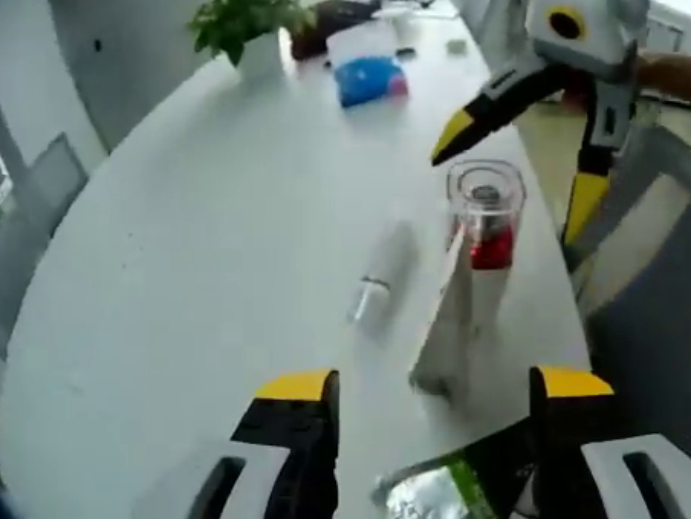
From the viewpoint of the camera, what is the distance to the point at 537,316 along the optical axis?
0.250 meters

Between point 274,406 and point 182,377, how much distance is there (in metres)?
0.283

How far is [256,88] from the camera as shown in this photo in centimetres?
75.7

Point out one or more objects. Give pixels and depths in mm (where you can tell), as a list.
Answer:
- small white bottle [381, 273]: 288 mm
- white table [191, 316]: 353 mm
- tall white tube [447, 316]
- potted plant [253, 9]: 604 mm
- blue packet [370, 81]: 521 mm

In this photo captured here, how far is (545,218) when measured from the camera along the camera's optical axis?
0.307 metres

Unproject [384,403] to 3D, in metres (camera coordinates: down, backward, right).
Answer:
(0.118, -0.247, 0.027)

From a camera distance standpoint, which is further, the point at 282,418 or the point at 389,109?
the point at 389,109

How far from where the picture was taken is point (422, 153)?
1.381ft

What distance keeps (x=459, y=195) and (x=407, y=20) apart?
0.958 m

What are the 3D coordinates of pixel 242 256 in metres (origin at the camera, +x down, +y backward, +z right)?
(-0.002, -0.388, -0.129)

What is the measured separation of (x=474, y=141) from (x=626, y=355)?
24.2 cm

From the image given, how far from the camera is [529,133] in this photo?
1493 millimetres

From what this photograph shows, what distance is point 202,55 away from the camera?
190.3 centimetres

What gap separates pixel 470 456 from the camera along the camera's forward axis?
0.650 ft

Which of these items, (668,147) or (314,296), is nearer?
(668,147)

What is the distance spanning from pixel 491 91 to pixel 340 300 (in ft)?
0.761

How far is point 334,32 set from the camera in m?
0.798

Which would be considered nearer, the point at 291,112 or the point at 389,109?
the point at 389,109
